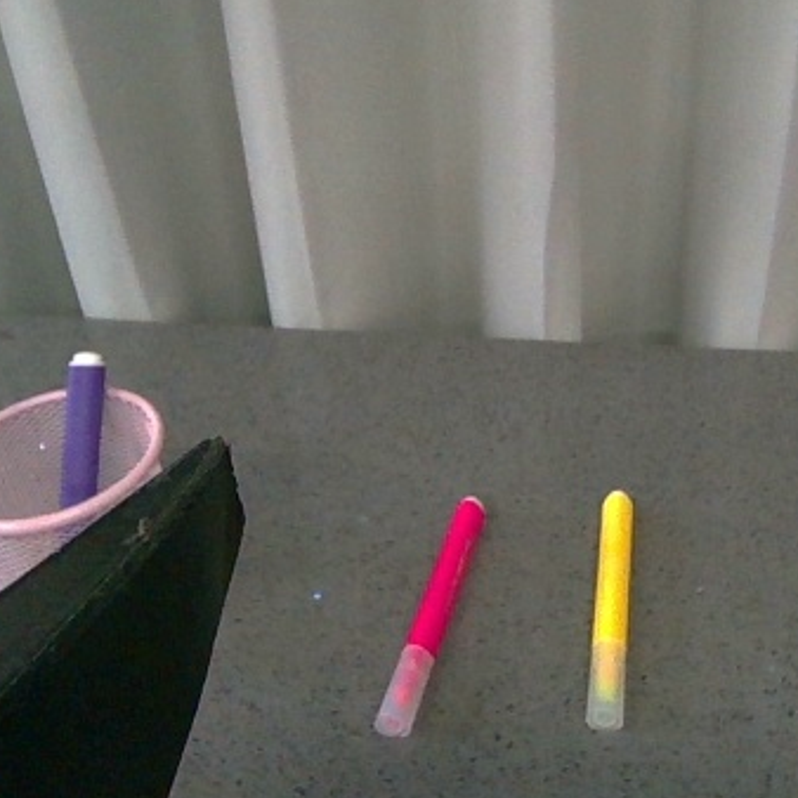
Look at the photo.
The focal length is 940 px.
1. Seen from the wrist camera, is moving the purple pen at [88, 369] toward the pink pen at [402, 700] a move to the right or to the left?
right
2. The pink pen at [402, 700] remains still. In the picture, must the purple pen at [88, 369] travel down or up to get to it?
down
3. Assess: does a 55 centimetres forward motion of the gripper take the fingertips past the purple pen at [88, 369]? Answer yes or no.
yes
